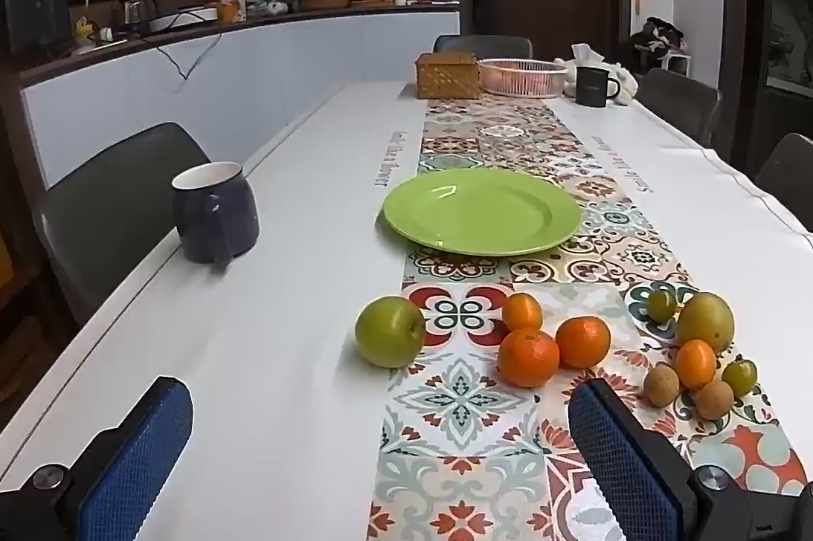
Q: Which of these is tinier in real life, the apple or the dark blue mug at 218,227?
A: the apple
Q: in terms of distance from the camera, is the green plate at 478,211 farther or closer than the orange at 527,355?
A: farther
Q: Would a person carrying the dark blue mug over to the green plate at 478,211 have to move it toward the right or the left side of the photo?
A: right
Q: Tell me the move, in the camera's own directions (left/right, up/down, forward/back), that brings the wicker box at 445,73 to where the dark blue mug at 218,227 is. Roughly is fine.
A: left 316 mm; down 419 mm; back 649 mm
Q: To reach the orange at 527,355, does the dark blue mug need to go left or right, judging by the image?
A: right
Q: Does moving the apple to where the green plate at 478,211 is mean moving it farther from the camera or closer to the camera?
A: farther
Q: The wicker box at 445,73 is the goal: which vertical direction on screen gets the apple there?
A: up
